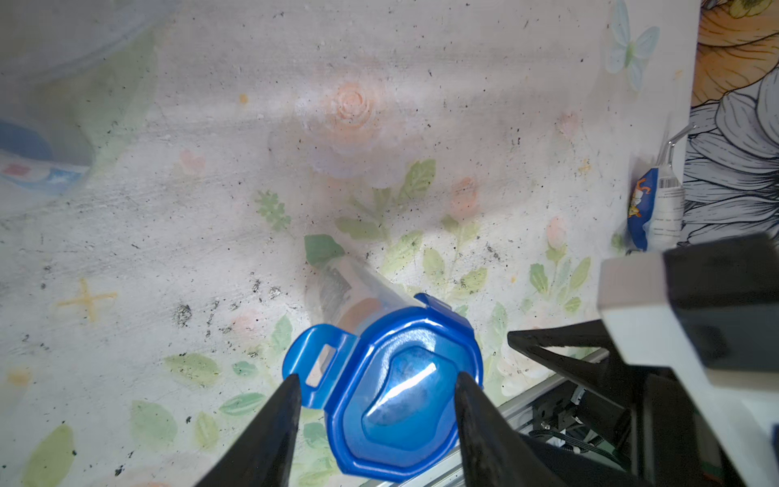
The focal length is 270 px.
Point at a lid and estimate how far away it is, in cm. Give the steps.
Location: (382, 391)
Edges: (326, 424), (473, 334)
Size in the image = √((473 − 326)² + (424 − 334)²) = 172 px
True size ≈ 8.3 cm
Distance from the camera = focal length × true size ÷ size in the image = 270 × 8.3 ÷ 172 = 13.0 cm
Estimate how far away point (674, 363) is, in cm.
9.7
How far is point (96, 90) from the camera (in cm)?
18.3
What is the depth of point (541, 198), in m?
0.35
